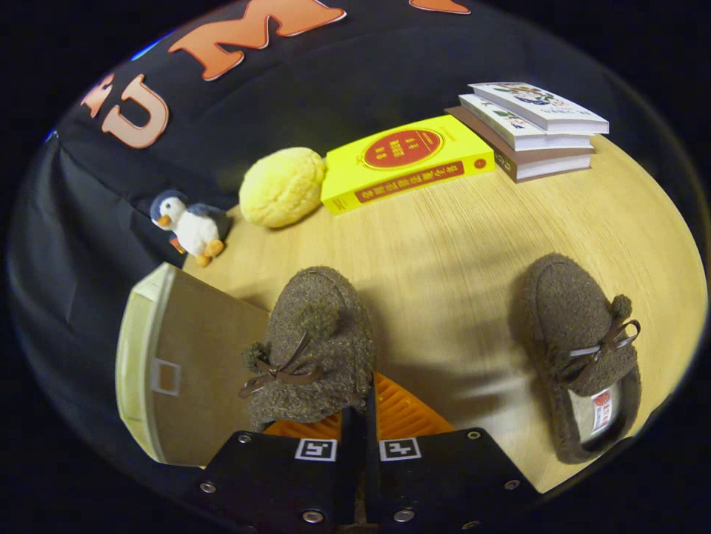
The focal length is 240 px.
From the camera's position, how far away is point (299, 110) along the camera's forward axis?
0.43m

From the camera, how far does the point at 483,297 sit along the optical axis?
21.0 centimetres

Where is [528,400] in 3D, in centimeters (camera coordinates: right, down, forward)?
(14.8, 12.9, 13.7)

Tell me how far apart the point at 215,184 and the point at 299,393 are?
2.629 ft

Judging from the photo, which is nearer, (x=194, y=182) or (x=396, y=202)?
(x=396, y=202)

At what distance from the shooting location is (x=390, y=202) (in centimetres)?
33.4

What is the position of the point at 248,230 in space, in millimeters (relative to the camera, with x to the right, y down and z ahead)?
(-236, -94, 496)

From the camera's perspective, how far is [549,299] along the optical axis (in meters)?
0.14

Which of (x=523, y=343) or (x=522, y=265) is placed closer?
(x=523, y=343)

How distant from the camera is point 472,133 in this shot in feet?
0.95

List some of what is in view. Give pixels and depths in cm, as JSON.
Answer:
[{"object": "yellow ball", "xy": [282, 186], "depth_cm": 33.7}, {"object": "box", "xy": [194, 371], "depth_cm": 17.5}, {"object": "table", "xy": [441, 245], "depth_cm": 26.1}, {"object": "penguin", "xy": [189, 225], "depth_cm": 44.3}]

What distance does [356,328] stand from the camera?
0.447 feet

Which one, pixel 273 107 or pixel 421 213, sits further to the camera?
pixel 273 107

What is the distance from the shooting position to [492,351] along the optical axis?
18.0 cm

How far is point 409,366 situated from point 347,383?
0.12m

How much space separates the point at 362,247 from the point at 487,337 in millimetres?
197

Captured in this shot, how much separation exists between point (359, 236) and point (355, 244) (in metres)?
0.01

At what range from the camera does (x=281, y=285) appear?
356mm
